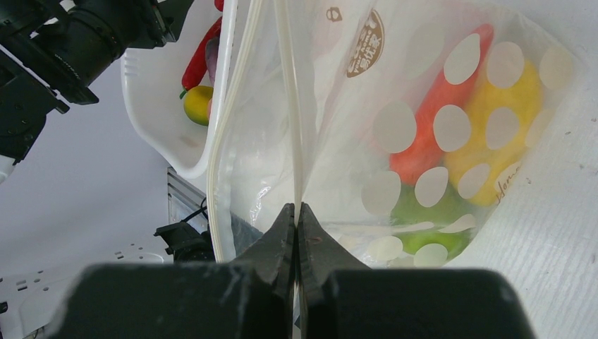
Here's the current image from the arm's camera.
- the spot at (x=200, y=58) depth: 53.3 cm.
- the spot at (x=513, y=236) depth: 27.5 cm.
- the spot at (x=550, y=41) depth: 23.1 cm.
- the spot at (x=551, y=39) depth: 23.1 cm.
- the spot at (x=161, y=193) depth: 77.9 cm.
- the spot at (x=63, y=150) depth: 59.8 cm.
